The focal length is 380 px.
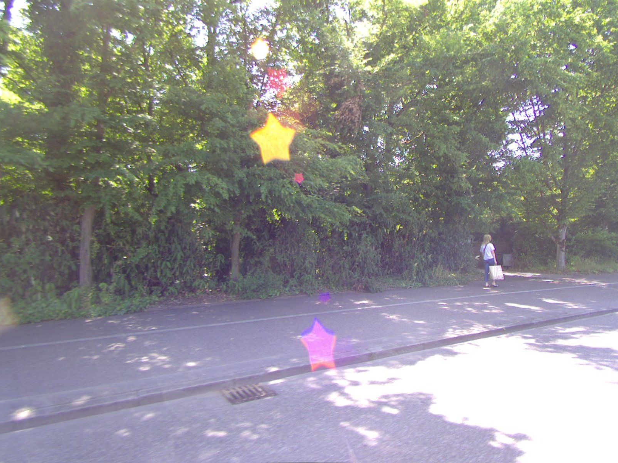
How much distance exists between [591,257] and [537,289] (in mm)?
10862

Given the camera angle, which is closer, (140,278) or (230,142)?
(230,142)

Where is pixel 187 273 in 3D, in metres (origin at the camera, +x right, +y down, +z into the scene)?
(-2.93, 0.98, 9.13)

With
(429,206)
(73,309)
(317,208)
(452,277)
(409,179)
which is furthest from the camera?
(409,179)

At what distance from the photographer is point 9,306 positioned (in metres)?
7.47

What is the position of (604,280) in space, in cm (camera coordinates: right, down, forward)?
(1043, 167, 1335)

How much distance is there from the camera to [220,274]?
37.9ft

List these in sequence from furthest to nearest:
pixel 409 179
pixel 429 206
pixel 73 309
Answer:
pixel 409 179 → pixel 429 206 → pixel 73 309

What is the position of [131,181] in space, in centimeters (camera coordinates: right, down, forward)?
(-334, -90, 718)

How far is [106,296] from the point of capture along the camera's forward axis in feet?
28.2

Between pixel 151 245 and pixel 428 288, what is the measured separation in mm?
7709

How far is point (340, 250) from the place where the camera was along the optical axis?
12208 mm

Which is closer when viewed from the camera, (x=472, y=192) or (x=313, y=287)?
(x=313, y=287)

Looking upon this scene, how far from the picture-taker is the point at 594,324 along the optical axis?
710 centimetres

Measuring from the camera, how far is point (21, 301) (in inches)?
316

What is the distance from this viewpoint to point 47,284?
8.56 metres

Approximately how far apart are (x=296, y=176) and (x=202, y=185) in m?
2.05

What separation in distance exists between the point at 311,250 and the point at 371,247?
2.21 meters

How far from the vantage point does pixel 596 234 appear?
59.5 ft

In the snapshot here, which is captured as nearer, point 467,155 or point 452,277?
point 452,277

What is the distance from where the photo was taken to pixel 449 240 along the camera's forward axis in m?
14.1

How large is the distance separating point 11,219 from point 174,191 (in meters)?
3.62

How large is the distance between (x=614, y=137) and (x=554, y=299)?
11.4m
